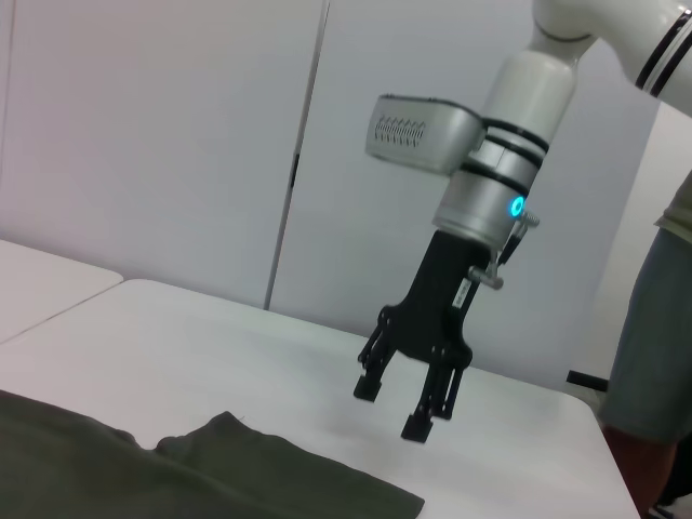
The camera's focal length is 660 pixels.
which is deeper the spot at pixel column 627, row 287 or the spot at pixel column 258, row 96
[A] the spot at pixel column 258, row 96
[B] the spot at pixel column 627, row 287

B

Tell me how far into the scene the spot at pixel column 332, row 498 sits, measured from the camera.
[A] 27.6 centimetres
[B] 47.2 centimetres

B

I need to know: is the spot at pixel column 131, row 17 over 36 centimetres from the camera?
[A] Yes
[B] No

A

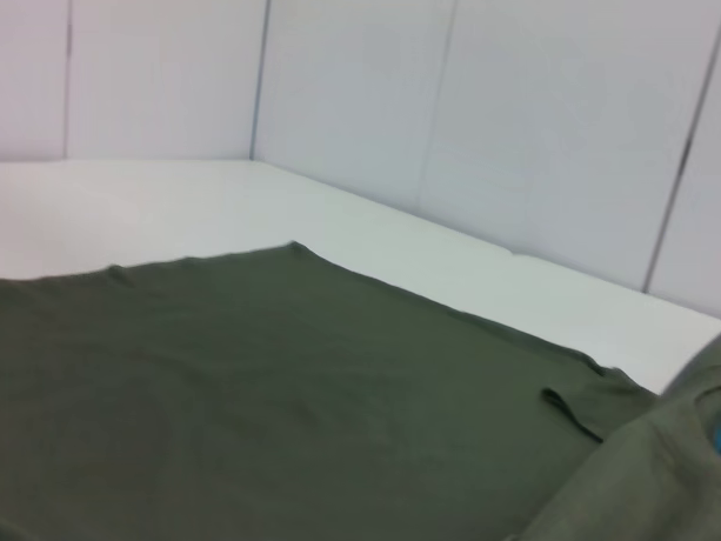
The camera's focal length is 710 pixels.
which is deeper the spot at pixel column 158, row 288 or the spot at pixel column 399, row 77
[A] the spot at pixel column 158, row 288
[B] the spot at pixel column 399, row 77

B

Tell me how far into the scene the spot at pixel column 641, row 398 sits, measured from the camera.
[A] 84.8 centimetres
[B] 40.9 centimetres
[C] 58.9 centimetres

C

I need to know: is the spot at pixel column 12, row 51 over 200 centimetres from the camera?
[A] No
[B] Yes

A

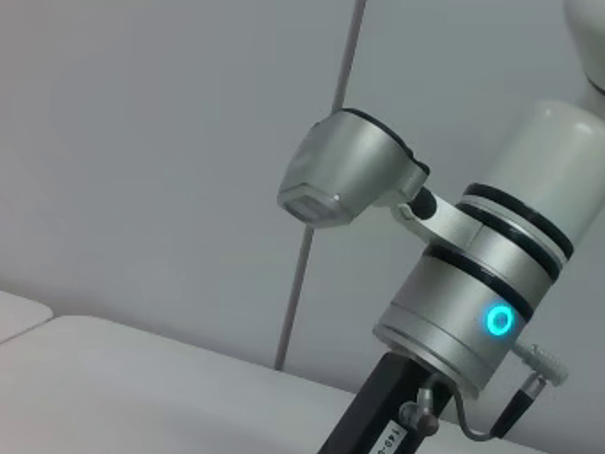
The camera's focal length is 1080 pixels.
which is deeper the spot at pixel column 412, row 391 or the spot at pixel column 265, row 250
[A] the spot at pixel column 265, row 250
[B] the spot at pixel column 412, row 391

A

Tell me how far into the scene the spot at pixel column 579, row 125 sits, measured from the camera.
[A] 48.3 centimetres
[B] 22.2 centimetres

A

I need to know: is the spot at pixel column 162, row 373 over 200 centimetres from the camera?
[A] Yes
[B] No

B

